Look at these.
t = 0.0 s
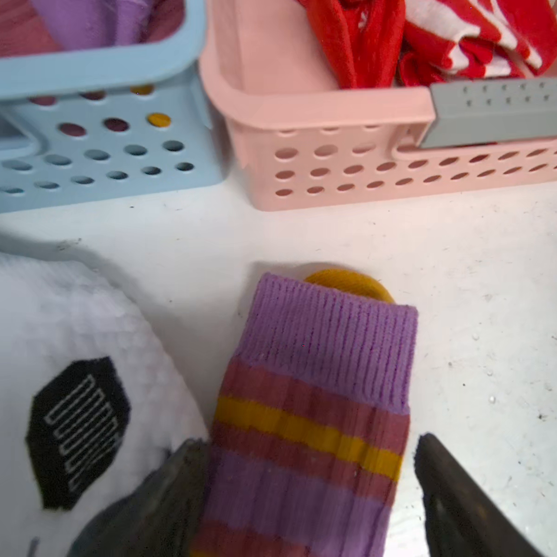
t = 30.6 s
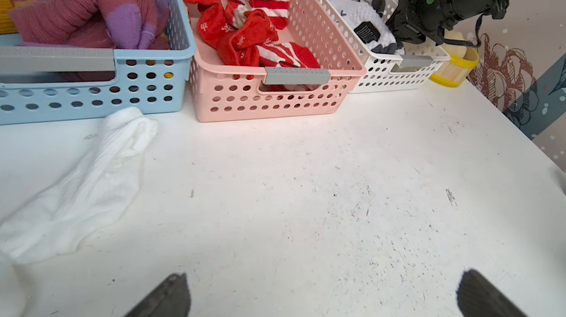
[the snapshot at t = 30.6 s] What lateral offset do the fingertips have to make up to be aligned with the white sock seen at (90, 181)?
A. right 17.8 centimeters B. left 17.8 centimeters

B.

